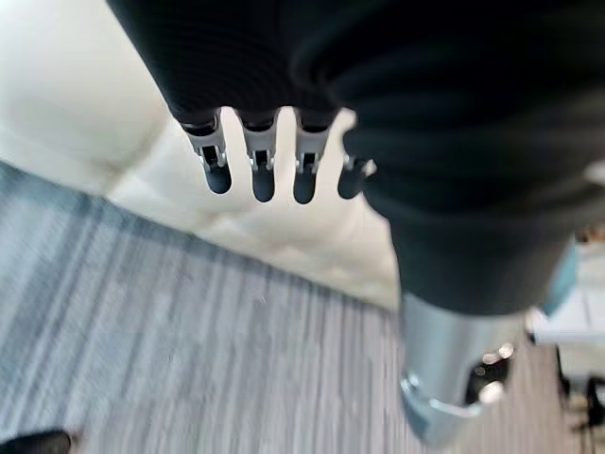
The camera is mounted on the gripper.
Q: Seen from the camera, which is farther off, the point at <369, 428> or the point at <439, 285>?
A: The point at <369, 428>.
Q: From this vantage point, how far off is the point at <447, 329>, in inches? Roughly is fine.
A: Approx. 3 inches.
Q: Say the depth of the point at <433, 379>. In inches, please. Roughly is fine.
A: Approx. 3 inches.
